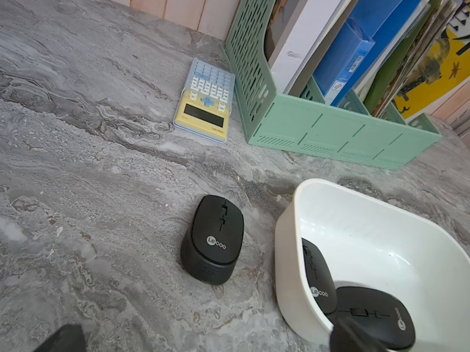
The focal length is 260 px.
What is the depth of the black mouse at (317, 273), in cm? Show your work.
Real size ≈ 7.4 cm
Edges: (308, 240), (329, 313)
Size in pixels = √((329 - 308)² + (313 - 240)²) = 76 px
Depth = focal length · real size / size in pixels = 260 · 7.4 / 76 = 25.3 cm
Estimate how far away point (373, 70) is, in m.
0.377
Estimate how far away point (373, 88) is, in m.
0.411
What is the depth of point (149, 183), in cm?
30.2
